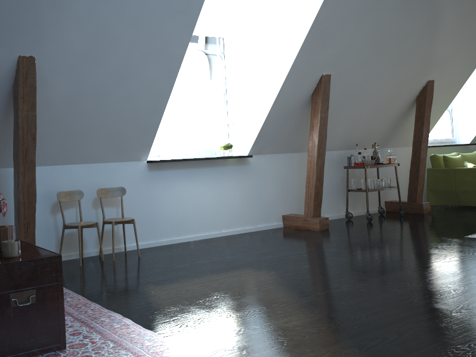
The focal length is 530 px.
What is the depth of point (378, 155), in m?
7.124
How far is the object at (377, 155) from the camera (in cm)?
729.8
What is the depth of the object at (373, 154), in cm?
738.5
